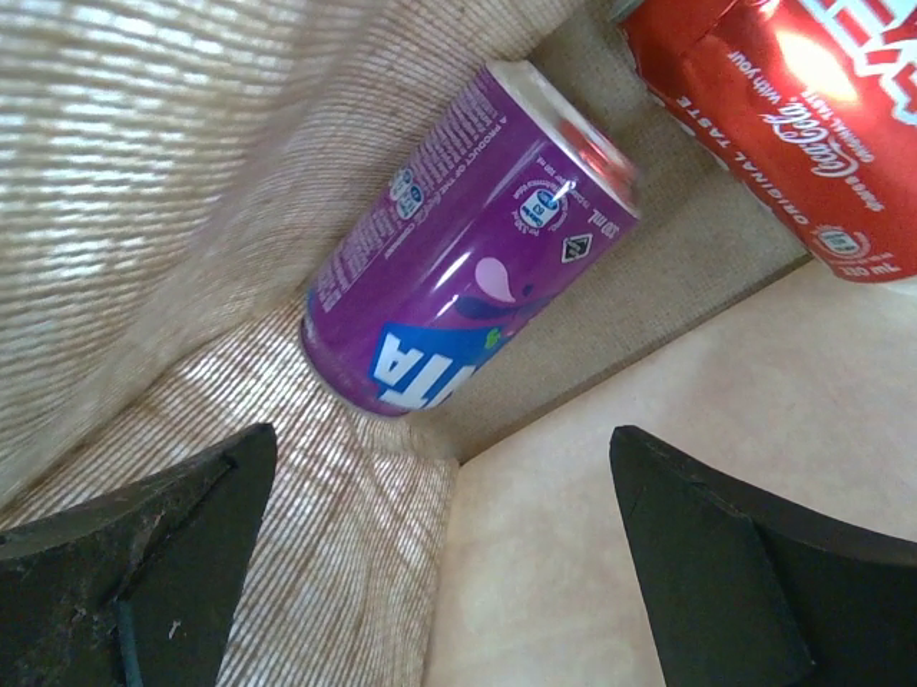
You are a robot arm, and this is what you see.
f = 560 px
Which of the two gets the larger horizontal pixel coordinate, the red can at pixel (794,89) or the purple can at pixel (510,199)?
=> the red can
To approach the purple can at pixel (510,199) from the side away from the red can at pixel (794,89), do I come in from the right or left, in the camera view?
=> left
